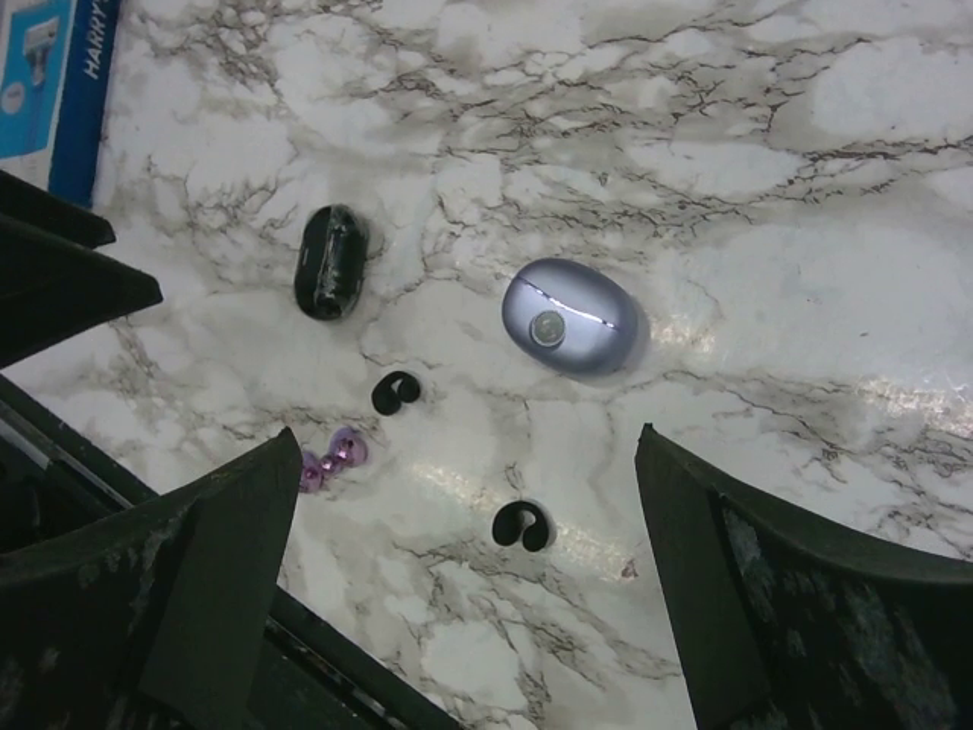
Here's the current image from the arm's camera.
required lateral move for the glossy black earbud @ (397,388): Left.
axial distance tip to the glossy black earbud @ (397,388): 12.1 centimetres.
